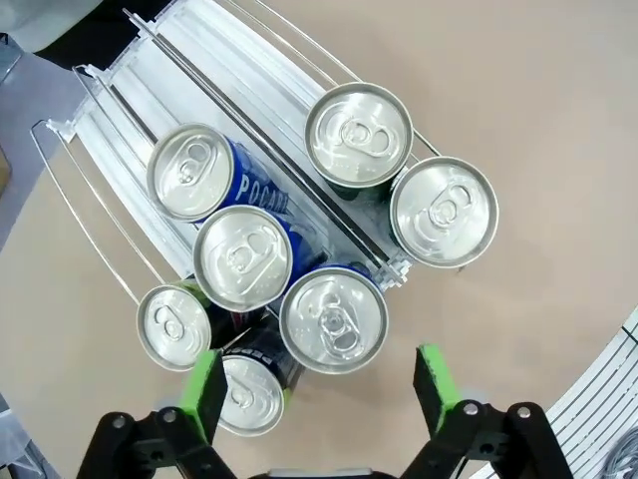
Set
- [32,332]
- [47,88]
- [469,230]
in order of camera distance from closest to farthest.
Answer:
[469,230]
[32,332]
[47,88]

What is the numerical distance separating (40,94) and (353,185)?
2035 millimetres

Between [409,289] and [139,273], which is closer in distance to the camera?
[409,289]

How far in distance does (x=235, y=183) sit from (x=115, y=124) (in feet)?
0.817

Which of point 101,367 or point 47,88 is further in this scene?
point 47,88

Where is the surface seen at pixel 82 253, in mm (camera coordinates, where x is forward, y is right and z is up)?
(340, -265, -13)

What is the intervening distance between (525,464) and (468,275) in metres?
0.240

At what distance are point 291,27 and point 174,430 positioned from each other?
0.341m

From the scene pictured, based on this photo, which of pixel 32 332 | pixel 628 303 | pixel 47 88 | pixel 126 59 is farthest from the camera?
pixel 47 88

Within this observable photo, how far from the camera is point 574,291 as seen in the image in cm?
28.4

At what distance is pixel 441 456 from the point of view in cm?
7.6

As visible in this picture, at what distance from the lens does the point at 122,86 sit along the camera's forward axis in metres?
0.324

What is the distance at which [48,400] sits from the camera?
35.9 cm

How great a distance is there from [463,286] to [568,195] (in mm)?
140

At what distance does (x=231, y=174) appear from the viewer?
0.568 feet

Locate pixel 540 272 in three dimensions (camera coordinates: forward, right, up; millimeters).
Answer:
(288, 204, -29)

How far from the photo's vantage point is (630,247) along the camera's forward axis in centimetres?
27.4

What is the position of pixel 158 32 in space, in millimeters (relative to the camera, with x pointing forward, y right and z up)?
(318, -177, 229)

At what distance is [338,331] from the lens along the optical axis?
0.545 ft

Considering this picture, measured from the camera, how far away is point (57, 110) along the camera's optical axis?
133.3 cm

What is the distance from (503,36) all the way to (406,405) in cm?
37.2

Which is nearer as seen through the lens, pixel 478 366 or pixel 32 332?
pixel 478 366

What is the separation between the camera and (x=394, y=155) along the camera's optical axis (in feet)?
0.536
